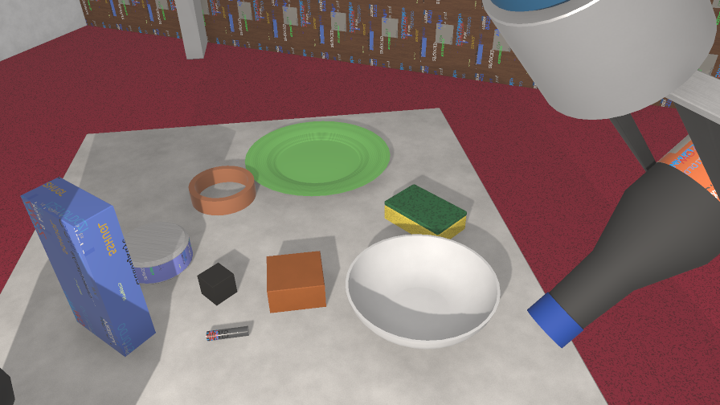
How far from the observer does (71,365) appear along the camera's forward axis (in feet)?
1.88

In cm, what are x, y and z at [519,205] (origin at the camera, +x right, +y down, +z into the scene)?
(56.6, 1.0, 197.5)

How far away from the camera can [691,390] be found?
134.9 cm

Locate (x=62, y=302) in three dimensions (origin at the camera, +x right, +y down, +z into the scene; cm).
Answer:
(-34.5, 11.6, 64.5)

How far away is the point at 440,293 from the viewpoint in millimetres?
643

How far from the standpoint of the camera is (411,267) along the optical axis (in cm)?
66.8

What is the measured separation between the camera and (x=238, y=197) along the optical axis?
30.42 inches

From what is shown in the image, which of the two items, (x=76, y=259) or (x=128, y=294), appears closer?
(x=76, y=259)

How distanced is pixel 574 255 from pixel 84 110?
224.8cm

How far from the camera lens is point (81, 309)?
58.7 centimetres

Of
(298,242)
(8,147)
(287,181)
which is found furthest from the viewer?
(8,147)

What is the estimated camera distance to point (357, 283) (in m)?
0.63

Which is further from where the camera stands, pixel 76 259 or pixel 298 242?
pixel 298 242

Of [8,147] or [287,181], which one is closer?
[287,181]

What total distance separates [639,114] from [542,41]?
8.642ft

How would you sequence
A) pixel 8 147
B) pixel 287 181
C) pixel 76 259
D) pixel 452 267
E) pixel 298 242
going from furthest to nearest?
pixel 8 147
pixel 287 181
pixel 298 242
pixel 452 267
pixel 76 259

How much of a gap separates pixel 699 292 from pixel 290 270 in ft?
4.79

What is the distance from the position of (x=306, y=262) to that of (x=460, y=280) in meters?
0.18

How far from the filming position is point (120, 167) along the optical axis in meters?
0.88

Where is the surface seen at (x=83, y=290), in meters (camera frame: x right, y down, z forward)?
(-0.272, 0.087, 0.549)

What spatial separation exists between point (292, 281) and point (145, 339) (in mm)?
167

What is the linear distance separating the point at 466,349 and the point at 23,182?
2.10 metres

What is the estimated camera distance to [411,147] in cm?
92.3
